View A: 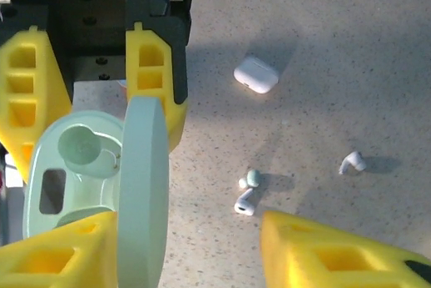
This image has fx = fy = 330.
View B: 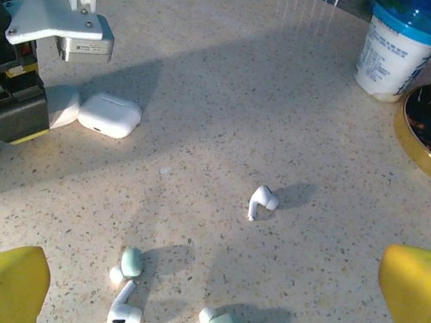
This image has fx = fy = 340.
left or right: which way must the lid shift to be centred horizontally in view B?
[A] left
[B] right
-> A
